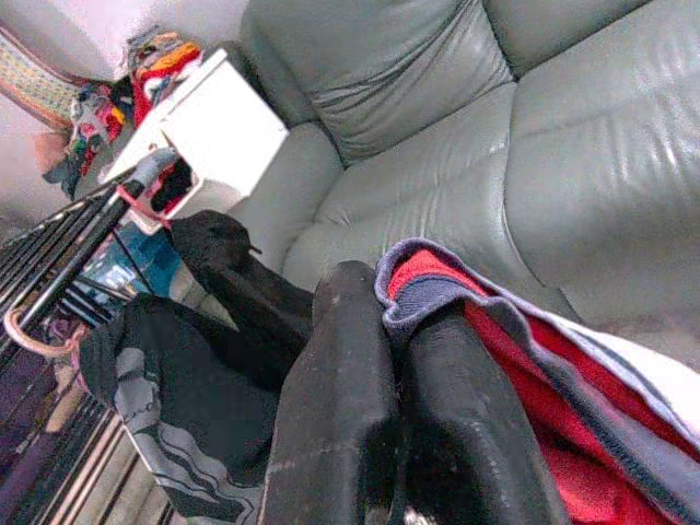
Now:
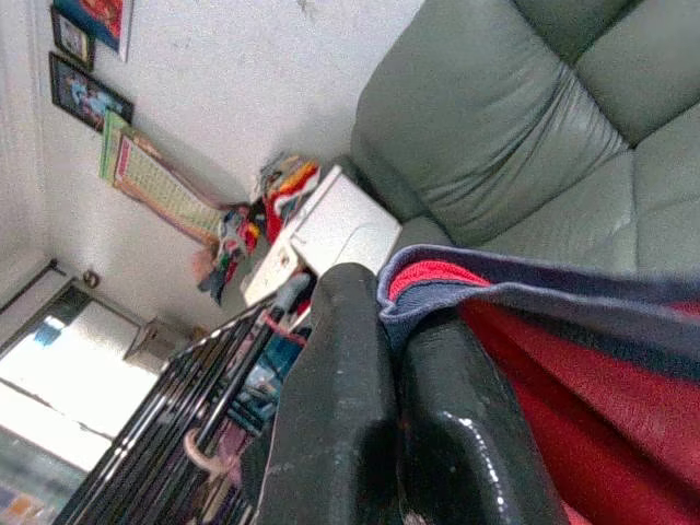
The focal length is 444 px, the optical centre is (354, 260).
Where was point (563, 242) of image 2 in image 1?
[444, 160]
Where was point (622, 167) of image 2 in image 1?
[506, 96]
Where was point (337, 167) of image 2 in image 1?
[222, 52]
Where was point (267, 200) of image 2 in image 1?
[135, 80]
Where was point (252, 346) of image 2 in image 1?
[98, 223]
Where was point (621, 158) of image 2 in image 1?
[506, 86]
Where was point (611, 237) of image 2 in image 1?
[486, 159]
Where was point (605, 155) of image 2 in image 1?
[492, 82]
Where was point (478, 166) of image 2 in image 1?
[373, 74]
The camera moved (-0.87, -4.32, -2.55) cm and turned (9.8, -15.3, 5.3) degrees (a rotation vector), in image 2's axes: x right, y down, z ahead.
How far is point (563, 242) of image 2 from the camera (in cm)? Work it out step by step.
Same point in image 1: (444, 160)
Lens distortion: small
Corrected for the turn = (444, 160) rotated by (-9.8, 15.3, -5.3) degrees = (566, 218)
Shift in y = 218 - 242 = -24 px
Pixels from centre = 218 - 260 = -42 px
Depth = (focal length * move down - pixels from centre * move ahead) / shift = (444 * (-4.32) - (-42) * (-2.55)) / (-24) = (-1918.08 - 107.1) / (-24) = -2025.18 / (-24) = 84.4 cm
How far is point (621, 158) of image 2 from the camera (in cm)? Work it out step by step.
Same point in image 1: (506, 86)
Lens distortion: small
Corrected for the turn = (506, 86) rotated by (-9.8, 15.3, -5.3) degrees = (626, 133)
Shift in y = 133 - 158 = -25 px
Pixels from centre = 133 - 260 = -127 px
Depth = (focal length * move down - pixels from centre * move ahead) / shift = (444 * (-4.32) - (-127) * (-2.55)) / (-25) = (-1918.08 - 323.85) / (-25) = -2241.93 / (-25) = 89.7 cm
